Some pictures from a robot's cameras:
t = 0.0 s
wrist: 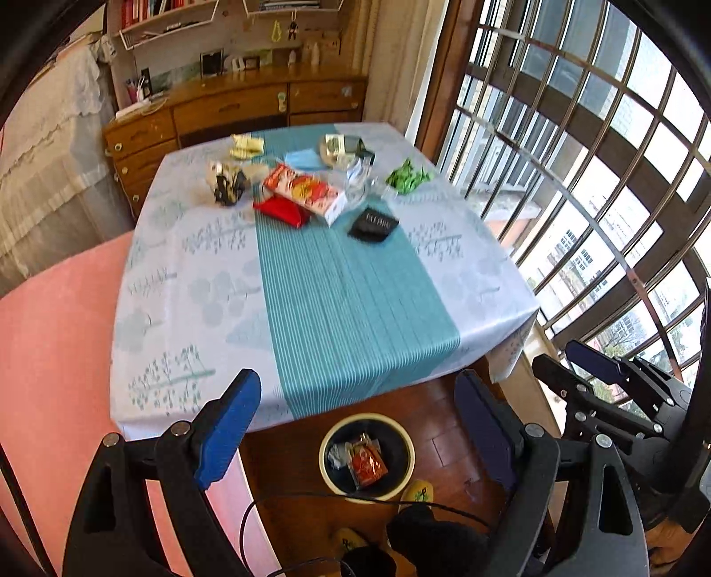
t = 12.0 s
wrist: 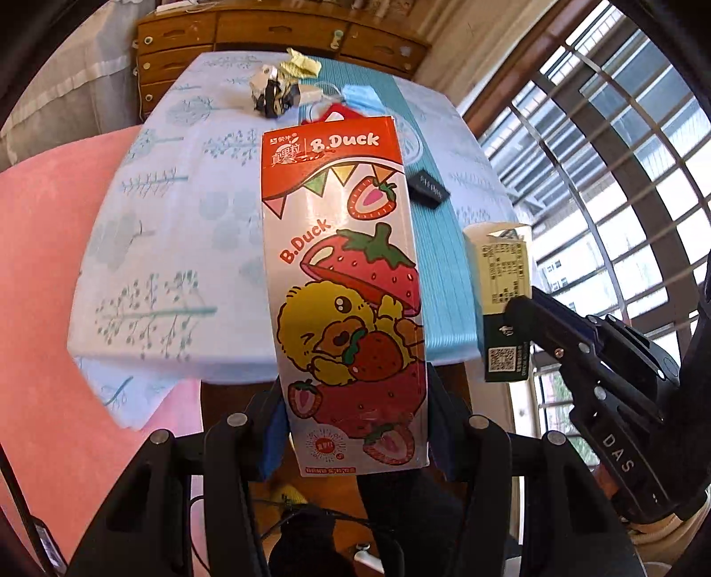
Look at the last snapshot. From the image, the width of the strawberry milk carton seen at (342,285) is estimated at 5.0 centimeters.
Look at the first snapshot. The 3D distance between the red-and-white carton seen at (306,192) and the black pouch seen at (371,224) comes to 11.3 centimeters.
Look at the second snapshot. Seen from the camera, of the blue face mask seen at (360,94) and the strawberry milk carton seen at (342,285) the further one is the blue face mask.
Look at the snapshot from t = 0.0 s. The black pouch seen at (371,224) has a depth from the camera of 41.6 centimeters.
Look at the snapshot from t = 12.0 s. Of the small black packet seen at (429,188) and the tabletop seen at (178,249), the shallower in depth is the tabletop.
